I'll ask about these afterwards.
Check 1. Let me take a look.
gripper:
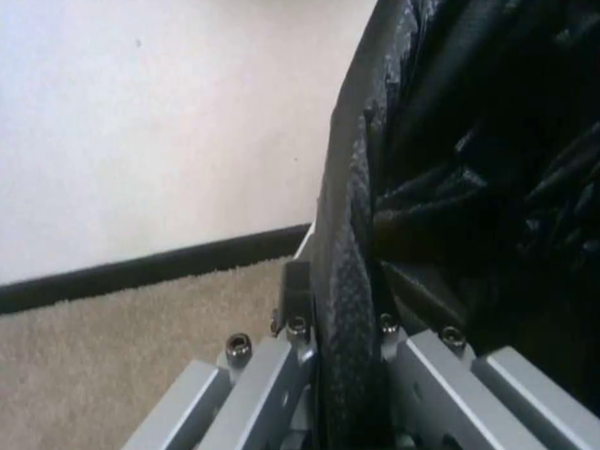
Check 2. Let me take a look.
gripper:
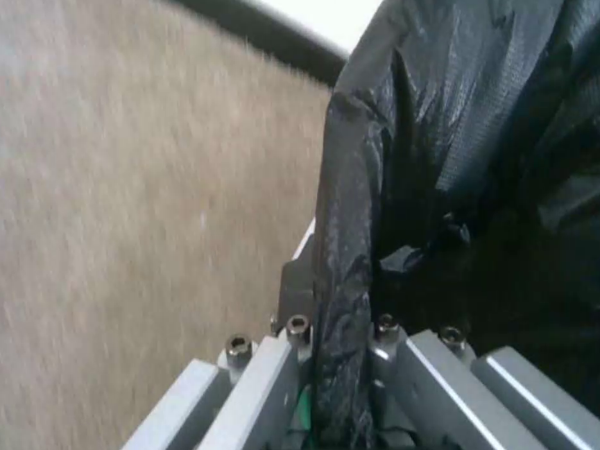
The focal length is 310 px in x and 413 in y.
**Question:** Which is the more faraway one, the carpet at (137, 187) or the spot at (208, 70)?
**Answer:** the spot at (208, 70)

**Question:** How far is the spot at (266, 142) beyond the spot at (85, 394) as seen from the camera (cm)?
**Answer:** 14.3 centimetres

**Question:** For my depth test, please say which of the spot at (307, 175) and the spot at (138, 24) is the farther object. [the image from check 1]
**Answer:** the spot at (307, 175)

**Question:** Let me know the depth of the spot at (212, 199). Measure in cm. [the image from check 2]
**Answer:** 39.1 centimetres

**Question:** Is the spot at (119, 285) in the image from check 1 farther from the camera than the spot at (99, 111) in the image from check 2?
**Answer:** yes

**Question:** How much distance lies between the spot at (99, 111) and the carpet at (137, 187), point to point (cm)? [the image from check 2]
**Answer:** 9.0 centimetres

